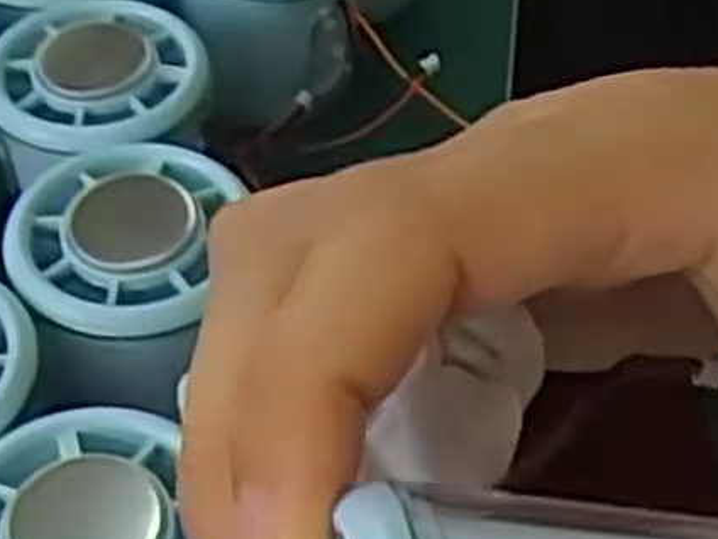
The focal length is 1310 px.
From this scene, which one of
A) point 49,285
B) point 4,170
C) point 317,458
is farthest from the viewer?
point 4,170

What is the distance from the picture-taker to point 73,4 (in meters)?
0.356

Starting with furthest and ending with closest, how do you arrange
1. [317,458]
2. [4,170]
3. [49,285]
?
1. [4,170]
2. [49,285]
3. [317,458]

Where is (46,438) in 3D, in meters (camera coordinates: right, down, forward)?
(-0.062, 0.034, 0.260)

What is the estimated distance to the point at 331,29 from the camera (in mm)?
386

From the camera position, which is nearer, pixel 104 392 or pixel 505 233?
pixel 505 233

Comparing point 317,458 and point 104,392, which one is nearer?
point 317,458

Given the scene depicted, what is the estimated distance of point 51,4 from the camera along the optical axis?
1.175ft

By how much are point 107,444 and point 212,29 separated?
15.0 cm

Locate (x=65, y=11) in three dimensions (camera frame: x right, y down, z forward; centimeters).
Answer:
(-8.0, -7.0, 35.6)

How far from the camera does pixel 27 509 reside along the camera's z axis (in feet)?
0.807

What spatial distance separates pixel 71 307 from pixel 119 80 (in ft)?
0.238

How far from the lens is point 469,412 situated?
6.34 inches

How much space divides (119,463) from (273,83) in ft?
0.543

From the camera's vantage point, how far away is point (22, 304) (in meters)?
0.284

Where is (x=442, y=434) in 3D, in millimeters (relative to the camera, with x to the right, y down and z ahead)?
(10, 20, 160)

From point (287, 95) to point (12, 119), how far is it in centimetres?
9.4

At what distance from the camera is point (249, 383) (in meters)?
0.137

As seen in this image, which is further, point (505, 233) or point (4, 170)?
point (4, 170)

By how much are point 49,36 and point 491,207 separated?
0.228 metres

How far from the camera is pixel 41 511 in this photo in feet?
0.805

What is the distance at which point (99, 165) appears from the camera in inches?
12.26
